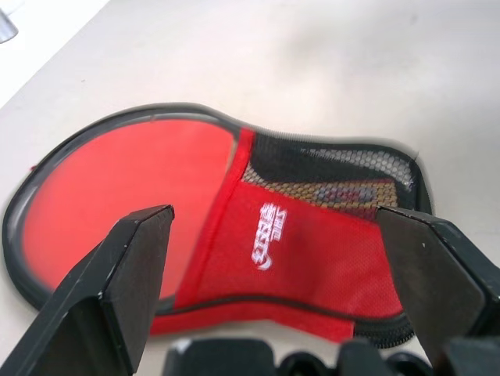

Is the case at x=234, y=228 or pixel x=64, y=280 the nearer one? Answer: Pixel x=64, y=280
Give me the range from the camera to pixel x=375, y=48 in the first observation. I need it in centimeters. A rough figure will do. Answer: 30 cm
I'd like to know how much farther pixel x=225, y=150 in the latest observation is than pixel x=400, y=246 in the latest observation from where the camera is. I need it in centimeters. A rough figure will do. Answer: 13 cm
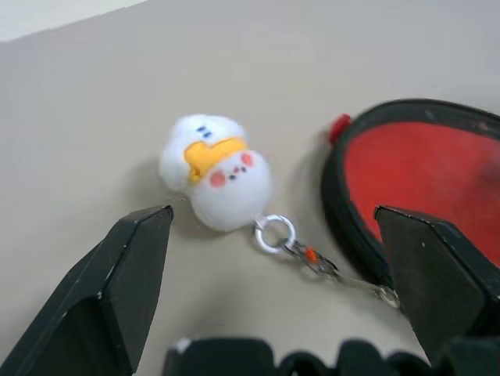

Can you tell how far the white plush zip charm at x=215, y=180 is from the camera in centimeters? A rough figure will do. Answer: 16 cm
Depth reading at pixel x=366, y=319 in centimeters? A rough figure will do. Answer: 15 cm
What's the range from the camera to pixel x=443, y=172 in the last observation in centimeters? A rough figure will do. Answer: 22 cm
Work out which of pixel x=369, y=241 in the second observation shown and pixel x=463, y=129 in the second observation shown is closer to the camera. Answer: Pixel x=369, y=241 in the second observation shown
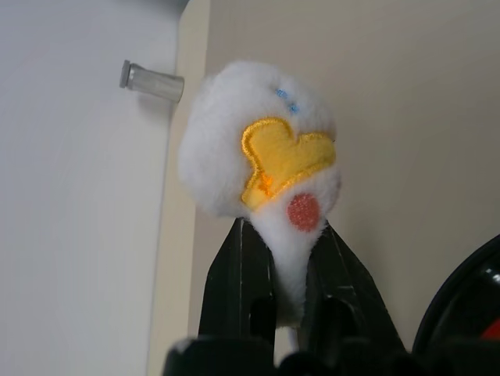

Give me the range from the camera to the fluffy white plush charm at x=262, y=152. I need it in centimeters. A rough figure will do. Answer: 7 cm
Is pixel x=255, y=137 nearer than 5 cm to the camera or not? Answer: No
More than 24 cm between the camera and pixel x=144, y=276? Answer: Yes
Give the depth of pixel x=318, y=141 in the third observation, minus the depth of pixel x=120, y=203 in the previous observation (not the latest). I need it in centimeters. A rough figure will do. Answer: -11 cm
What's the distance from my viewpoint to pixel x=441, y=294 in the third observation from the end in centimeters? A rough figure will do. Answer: 7 cm
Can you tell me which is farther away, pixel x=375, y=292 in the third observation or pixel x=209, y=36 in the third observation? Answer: Pixel x=209, y=36 in the third observation
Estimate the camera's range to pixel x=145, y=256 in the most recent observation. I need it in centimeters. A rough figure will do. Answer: 55 cm
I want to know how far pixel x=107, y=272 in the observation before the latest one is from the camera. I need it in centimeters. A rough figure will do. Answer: 6 cm
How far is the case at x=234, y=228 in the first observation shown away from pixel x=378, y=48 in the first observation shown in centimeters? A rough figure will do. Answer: 24 cm
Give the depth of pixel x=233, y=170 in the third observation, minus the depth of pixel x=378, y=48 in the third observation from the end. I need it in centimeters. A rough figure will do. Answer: -22 cm
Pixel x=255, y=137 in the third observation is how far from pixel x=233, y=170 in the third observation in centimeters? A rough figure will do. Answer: 1 cm
